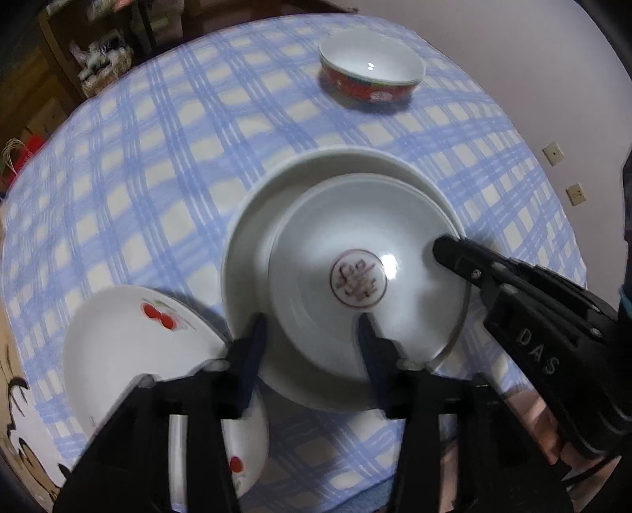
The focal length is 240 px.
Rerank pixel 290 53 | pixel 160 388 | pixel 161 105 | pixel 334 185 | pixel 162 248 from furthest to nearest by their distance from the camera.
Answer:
pixel 290 53, pixel 161 105, pixel 162 248, pixel 334 185, pixel 160 388

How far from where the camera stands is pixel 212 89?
20.7cm

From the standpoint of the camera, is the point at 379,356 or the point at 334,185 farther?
the point at 334,185

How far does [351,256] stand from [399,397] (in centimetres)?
10.7

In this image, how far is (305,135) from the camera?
0.200m

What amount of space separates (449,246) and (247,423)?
0.574ft

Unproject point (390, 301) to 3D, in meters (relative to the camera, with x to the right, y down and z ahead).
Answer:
(0.053, 0.030, 0.160)

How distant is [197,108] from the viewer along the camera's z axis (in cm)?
20.0

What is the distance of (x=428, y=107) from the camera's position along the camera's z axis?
0.752 feet

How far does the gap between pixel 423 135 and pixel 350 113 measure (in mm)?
82

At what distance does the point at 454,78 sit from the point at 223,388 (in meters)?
0.483

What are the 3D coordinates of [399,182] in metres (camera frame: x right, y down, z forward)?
(0.053, -0.046, 0.138)

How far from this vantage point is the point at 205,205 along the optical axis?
17.8cm

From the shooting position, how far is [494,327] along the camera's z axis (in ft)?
0.198

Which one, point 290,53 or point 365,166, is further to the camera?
point 290,53

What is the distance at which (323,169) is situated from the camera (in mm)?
133

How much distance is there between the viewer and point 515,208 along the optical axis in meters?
0.221
